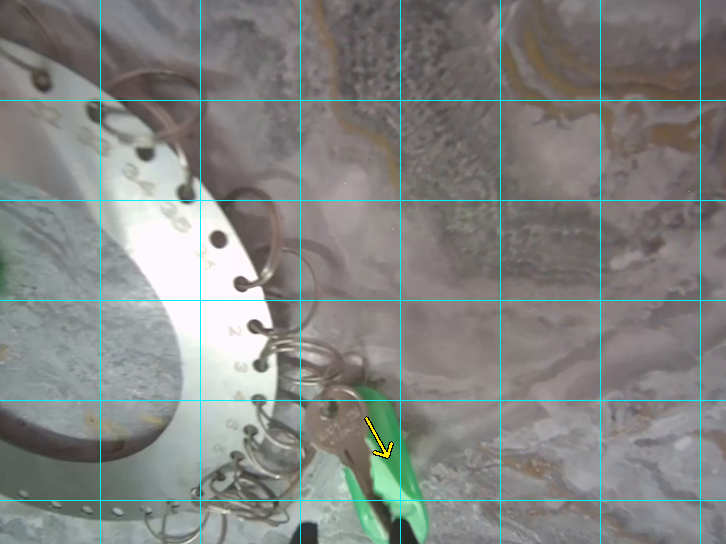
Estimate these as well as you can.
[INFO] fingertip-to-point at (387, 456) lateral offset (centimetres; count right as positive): 1.1
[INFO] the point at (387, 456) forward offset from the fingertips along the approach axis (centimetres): 1.9
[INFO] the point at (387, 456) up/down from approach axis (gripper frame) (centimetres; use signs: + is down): -0.7
